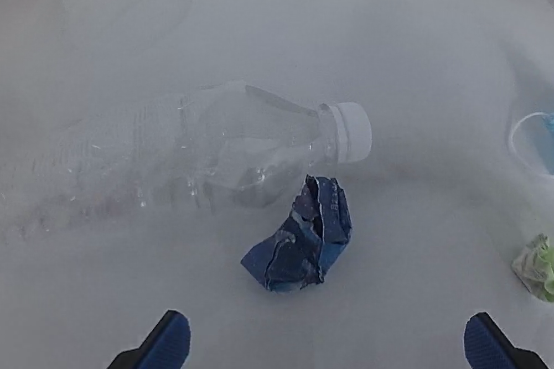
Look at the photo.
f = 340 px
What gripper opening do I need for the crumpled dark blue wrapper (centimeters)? Just about 3.1 cm.
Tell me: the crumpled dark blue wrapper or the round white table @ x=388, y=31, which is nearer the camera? The crumpled dark blue wrapper is nearer the lens.
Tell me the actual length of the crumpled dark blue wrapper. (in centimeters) Somewhere around 5.9 cm.
